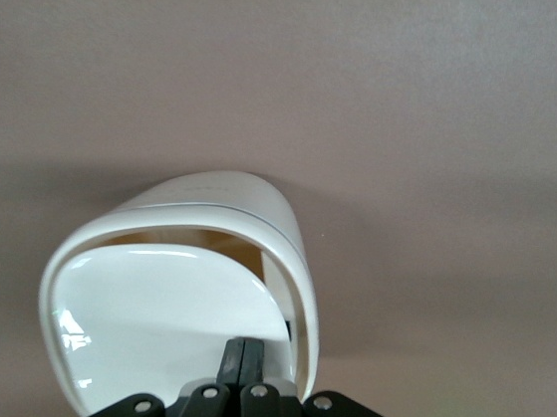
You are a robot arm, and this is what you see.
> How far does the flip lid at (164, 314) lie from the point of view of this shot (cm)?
16.4 cm
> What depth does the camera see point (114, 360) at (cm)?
17.0 cm
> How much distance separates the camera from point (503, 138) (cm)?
27.8 cm
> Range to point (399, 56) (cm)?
26.4 cm
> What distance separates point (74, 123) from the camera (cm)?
27.7 cm
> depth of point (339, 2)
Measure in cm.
25.5 cm
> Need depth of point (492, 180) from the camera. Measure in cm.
28.7 cm
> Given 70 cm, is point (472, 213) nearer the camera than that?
Yes
